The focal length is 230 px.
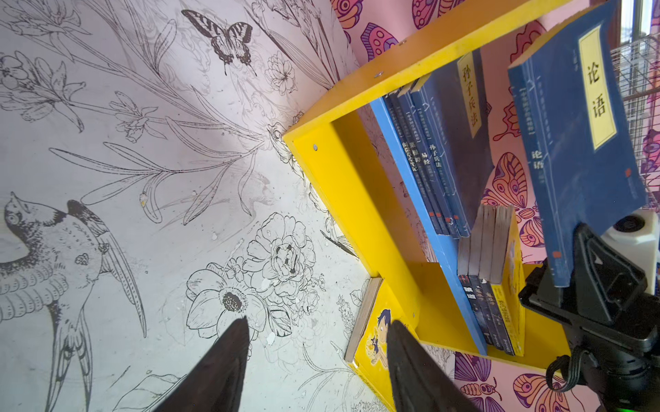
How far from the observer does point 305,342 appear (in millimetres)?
302

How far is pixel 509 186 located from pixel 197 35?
760 mm

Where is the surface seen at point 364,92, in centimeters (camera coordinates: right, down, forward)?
(4.8, -10.3, 23.6)

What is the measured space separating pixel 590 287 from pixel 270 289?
30.9cm

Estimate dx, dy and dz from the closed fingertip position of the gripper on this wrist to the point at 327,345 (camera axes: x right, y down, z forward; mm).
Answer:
(16, 141, 237)

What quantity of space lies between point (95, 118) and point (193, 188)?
8.5 centimetres

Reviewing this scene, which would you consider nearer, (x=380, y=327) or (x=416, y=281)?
(x=380, y=327)

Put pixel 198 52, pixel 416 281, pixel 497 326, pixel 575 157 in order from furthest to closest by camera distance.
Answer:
pixel 416 281, pixel 497 326, pixel 198 52, pixel 575 157

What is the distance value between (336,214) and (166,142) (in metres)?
0.24

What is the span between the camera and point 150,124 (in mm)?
208

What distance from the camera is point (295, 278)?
30.4cm

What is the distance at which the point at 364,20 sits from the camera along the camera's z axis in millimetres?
502

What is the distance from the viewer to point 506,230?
353mm

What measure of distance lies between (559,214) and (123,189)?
1.184ft

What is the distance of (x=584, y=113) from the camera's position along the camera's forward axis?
8.11 inches

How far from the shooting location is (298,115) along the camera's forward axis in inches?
13.94

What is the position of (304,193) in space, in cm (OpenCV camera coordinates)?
(-1.8, -1.1, 34.0)

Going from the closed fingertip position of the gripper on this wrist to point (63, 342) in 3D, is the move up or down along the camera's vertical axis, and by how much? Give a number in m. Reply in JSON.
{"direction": "down", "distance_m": 0.037}

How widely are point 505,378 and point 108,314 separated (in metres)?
0.96

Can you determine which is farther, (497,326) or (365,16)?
(365,16)

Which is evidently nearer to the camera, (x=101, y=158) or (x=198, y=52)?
(x=101, y=158)

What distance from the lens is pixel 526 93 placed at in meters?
0.16

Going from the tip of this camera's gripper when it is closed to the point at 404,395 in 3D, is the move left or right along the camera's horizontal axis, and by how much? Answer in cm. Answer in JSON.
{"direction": "right", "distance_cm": 3.1}

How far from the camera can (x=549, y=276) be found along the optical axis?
0.24 m

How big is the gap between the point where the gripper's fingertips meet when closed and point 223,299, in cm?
17.2

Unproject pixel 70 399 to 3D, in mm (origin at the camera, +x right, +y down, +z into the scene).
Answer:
(-162, 122, 152)

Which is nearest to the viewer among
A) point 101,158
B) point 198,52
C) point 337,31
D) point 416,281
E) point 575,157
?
point 101,158
